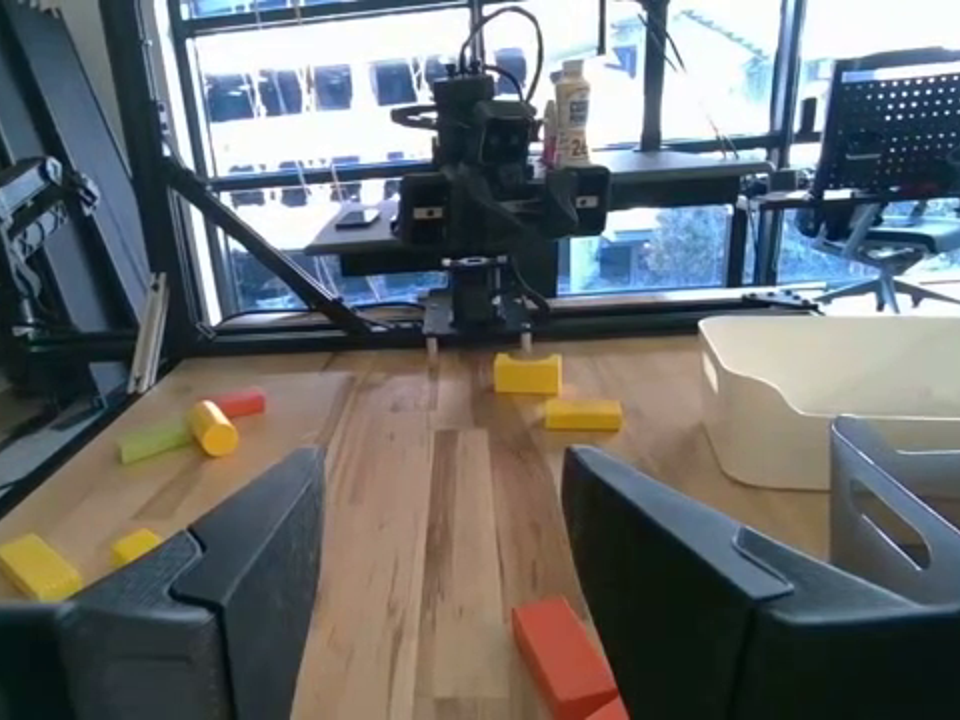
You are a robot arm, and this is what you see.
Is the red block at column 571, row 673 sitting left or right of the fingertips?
right

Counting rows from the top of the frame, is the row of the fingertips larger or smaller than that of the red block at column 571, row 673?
smaller

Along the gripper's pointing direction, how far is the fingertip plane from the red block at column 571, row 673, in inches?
4.9

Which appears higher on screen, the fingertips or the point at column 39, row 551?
the fingertips

